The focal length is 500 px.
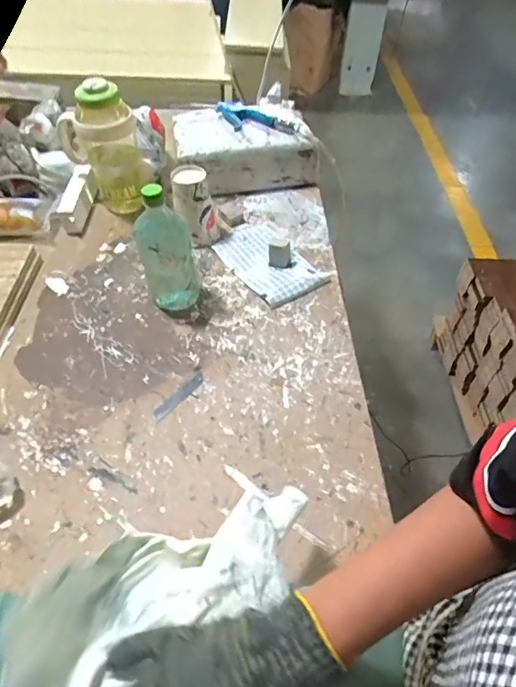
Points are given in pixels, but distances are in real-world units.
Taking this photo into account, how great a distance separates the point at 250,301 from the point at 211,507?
0.381 m

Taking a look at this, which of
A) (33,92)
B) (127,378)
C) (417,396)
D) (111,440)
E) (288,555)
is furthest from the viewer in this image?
(417,396)

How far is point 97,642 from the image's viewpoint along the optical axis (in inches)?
15.19

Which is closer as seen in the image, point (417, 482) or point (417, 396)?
point (417, 482)

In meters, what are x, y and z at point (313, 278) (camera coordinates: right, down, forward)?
(0.100, -0.115, 0.891)

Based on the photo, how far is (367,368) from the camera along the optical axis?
1.975 meters

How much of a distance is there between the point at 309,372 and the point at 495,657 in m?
0.533

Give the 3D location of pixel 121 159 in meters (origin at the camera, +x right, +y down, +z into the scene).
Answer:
(-0.282, -0.380, 1.060)

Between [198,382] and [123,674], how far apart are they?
1.398ft

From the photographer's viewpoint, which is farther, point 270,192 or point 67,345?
point 270,192

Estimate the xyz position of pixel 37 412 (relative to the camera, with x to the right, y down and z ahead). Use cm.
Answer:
(-31.5, 10.0, 72.8)

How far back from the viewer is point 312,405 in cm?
71.5

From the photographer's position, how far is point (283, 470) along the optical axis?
646 mm

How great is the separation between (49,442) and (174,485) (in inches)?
7.49

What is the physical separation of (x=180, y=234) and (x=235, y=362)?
218mm

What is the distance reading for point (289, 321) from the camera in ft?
2.754

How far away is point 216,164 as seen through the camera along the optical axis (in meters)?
1.063

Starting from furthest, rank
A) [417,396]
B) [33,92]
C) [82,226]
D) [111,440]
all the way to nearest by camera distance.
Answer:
[417,396] > [33,92] > [82,226] > [111,440]

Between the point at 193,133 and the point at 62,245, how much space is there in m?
0.375

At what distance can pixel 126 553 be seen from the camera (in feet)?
1.389

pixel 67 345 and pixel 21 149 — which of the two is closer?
pixel 67 345

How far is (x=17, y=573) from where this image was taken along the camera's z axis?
1.880ft

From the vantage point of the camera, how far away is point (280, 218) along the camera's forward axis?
1.052 metres
